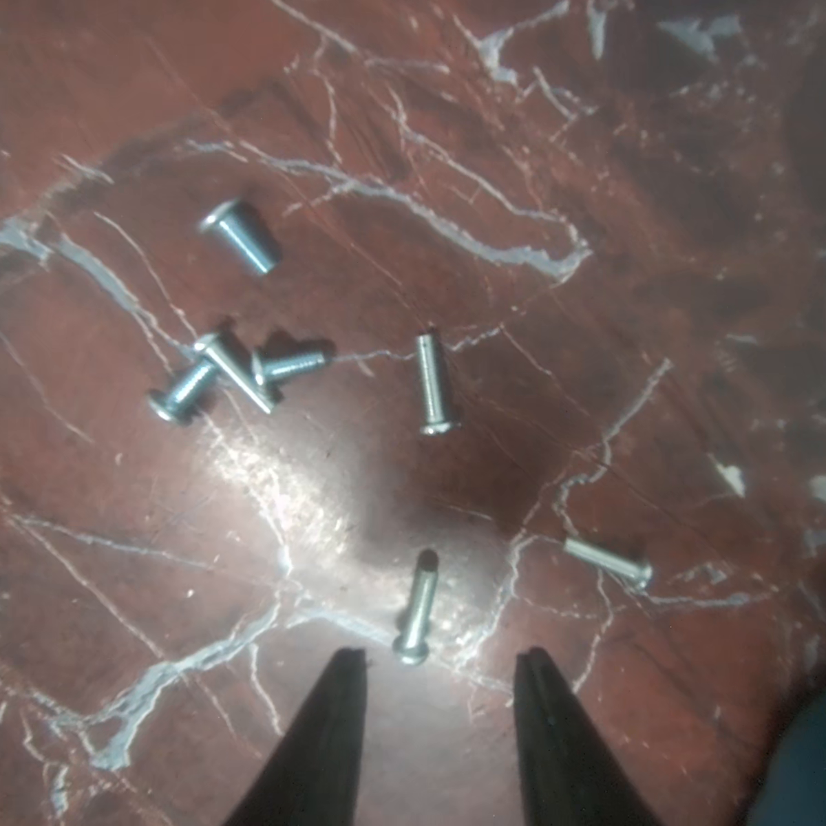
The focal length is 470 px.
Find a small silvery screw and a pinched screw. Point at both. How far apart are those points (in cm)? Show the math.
Small silvery screw: at (634, 572), depth: about 11.8 cm
Pinched screw: at (409, 646), depth: about 12.8 cm
Gap across the image: about 6.2 cm
Depth gap = 12.8 - 11.8 = 1.0 cm
Distance = sqrt(gap across the image^2 + depth gap^2) = sqrt(6.2^2 + 1.0^2) = 6.3 cm
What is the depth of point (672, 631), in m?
0.126
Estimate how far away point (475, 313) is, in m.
0.110
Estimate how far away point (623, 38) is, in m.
0.099
